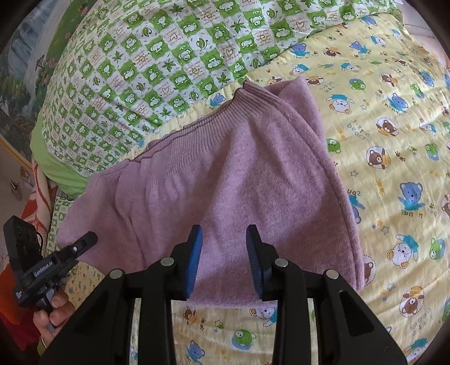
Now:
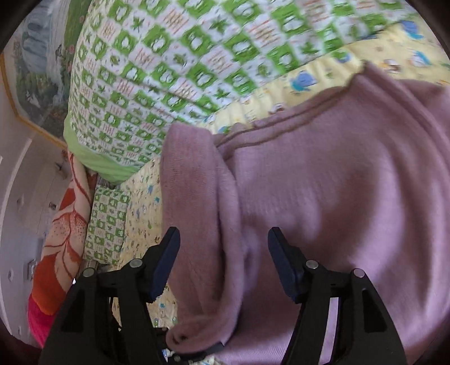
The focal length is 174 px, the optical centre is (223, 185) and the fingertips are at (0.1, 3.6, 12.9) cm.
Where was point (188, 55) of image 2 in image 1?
[146, 84]
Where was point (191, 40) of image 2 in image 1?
[150, 73]
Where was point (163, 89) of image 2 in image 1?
[126, 107]
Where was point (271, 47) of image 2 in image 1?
[199, 79]
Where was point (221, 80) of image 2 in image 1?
[166, 102]
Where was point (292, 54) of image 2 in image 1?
[212, 83]
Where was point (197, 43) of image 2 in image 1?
[153, 76]
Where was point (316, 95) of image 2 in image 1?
[219, 107]
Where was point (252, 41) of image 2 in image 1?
[188, 75]
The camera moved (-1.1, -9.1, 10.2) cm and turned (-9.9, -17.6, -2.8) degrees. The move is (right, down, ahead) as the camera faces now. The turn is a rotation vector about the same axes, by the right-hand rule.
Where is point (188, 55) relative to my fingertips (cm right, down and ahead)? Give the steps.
Same point in image 1: (146, 84)
Lens distortion: too large to triangulate
Estimated depth ≈ 19.5 cm
Right of the camera ≈ -5.0 cm
Down from the camera ≈ -18.9 cm
Offset = (right, down, depth) − fingertips = (-5.0, -18.9, 19.5) − (0.1, 3.6, 12.9) = (-5.1, -22.5, 6.6) cm
Would the fingertips close on that exact spot? no
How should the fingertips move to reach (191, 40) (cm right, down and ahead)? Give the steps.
Same point in image 1: (150, 73)
Lens distortion: too large to triangulate
Estimated depth ≈ 17.2 cm
Right of the camera ≈ -4.4 cm
Down from the camera ≈ -19.9 cm
Offset = (right, down, depth) − fingertips = (-4.4, -19.9, 17.2) − (0.1, 3.6, 12.9) = (-4.5, -23.5, 4.3) cm
Would the fingertips close on that exact spot? no
